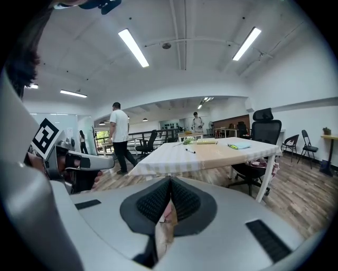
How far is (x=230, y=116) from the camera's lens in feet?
14.35

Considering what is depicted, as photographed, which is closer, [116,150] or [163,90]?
[116,150]

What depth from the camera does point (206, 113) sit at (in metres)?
6.13

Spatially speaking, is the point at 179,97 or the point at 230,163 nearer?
the point at 230,163

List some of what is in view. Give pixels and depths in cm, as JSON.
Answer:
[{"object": "pen", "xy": [189, 151], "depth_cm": 73.4}]

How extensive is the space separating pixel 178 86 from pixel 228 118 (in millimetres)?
4032

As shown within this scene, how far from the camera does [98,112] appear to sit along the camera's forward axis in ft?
11.58

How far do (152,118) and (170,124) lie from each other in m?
1.49

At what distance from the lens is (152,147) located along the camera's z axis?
294.1cm

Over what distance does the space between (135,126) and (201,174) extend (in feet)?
19.16

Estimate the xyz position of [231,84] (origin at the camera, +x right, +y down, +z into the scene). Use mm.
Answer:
(2736, -2356, 2707)

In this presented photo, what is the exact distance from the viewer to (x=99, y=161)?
0.382 ft

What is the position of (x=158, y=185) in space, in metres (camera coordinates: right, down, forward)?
(-0.014, 0.054, 0.081)

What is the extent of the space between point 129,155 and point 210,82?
165.54 inches

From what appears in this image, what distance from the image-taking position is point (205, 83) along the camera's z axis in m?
2.89

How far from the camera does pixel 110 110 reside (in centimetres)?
347.9

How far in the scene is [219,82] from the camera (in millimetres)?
2799

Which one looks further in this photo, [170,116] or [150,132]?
[170,116]
